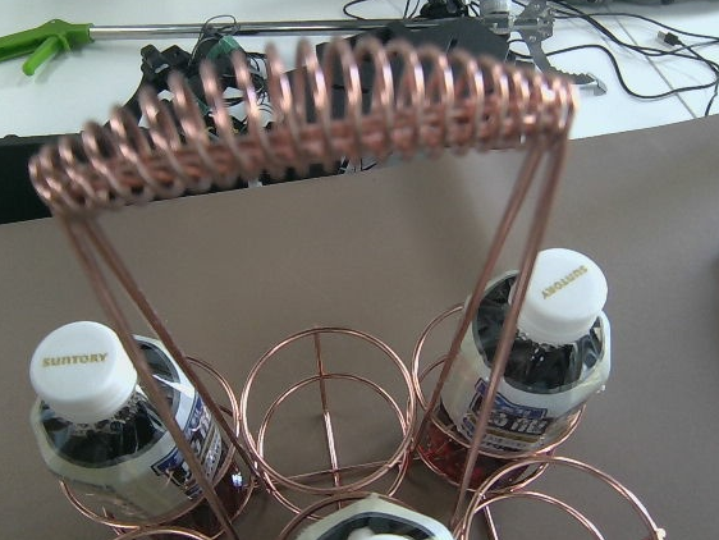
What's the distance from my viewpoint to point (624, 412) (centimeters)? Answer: It's 40.6 cm away.
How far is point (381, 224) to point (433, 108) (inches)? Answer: Looks like 15.9 in.
